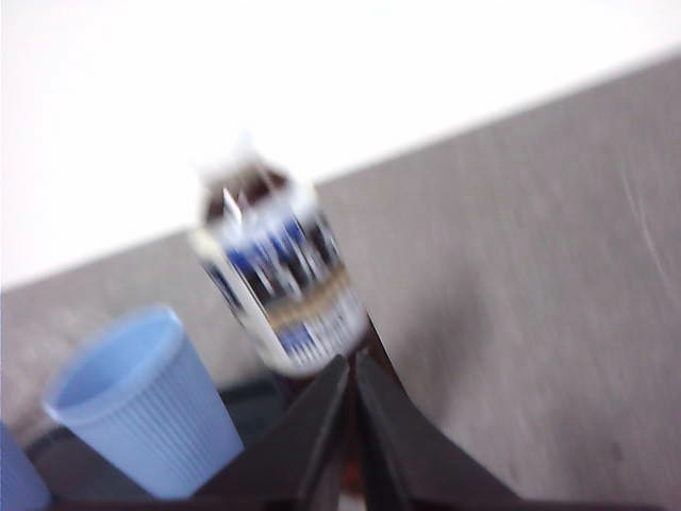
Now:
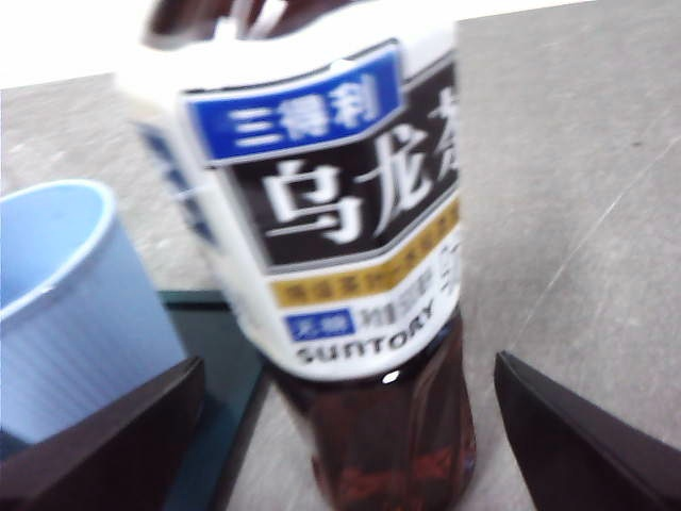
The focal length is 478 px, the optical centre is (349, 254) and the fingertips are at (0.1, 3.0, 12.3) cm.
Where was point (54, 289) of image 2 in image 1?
[166, 373]
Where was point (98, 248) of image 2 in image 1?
[181, 349]
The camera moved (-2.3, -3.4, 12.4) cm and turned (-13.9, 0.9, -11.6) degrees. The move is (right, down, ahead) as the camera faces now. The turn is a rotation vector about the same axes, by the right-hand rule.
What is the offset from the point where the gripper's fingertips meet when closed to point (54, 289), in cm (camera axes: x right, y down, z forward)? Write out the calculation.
Same point in image 1: (166, 373)
Lens distortion: small
With the camera's turn undone = (166, 373) rotated by (13.9, -0.9, 11.6) degrees = (153, 217)
Parallax in x = 153 - 54 = 99 px
Pixels from centre = 153 - 349 = -196 px
Depth = (focal length × move right - pixels from centre × move ahead) / parallax = (478 × (-2.3) - (-196) × 12.4) / 99 = (-1099.4 - (-2430.4)) / 99 = 1331 / 99 = 13.4 cm
Right of the camera = (x - centre x) × depth / focal length = (54 - 349) × 13.4 / 478 = -8.3 cm
Down from the camera = (y - centre y) × depth / focal length = (289 - 254) × 13.4 / 478 = 1.0 cm
Offset = (right, down, depth) - fingertips = (-8.3, 1.0, 13.4) - (0.1, 3.0, 12.3) = (-8.4, -2.0, 1.1) cm
Is that point where the fingertips would close? no
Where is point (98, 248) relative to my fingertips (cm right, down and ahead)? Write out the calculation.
Same point in image 1: (181, 349)
Lens distortion: small
With the camera's turn undone = (181, 349) rotated by (13.9, -0.9, 11.6) degrees = (170, 197)
Parallax in x = 170 - 98 = 72 px
Pixels from centre = 170 - 349 = -179 px
Depth = (focal length × move right - pixels from centre × move ahead) / parallax = (478 × (-2.3) - (-179) × 12.4) / 72 = (-1099.4 - (-2219.6)) / 72 = 1120.2 / 72 = 15.6 cm
Right of the camera = (x - centre x) × depth / focal length = (98 - 349) × 15.6 / 478 = -8.2 cm
Down from the camera = (y - centre y) × depth / focal length = (248 - 254) × 15.6 / 478 = -0.2 cm
Offset = (right, down, depth) - fingertips = (-8.2, -0.2, 15.6) - (0.1, 3.0, 12.3) = (-8.3, -3.2, 3.3) cm
Is that point where the fingertips would close? no
